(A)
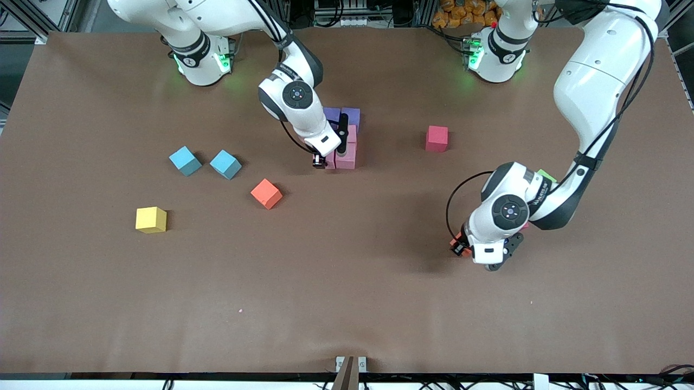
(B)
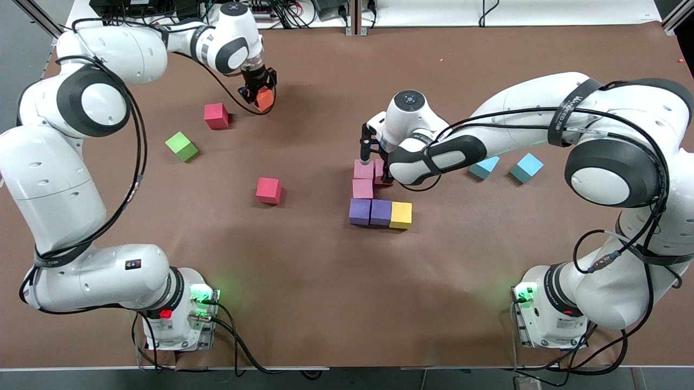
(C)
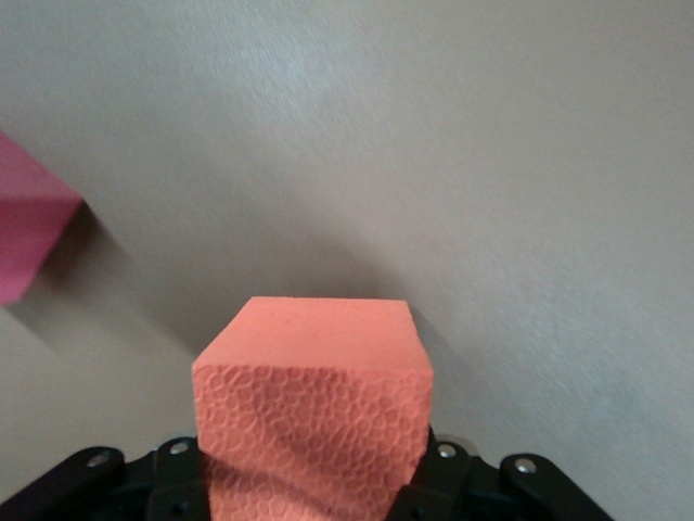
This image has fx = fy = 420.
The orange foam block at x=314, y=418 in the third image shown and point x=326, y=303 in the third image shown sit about five centimetres from each other.
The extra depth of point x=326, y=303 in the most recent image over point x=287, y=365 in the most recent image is five centimetres.
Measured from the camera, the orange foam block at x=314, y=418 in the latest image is eleven centimetres away.
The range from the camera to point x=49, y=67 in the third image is seventeen centimetres.
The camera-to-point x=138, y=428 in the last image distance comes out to twenty centimetres.
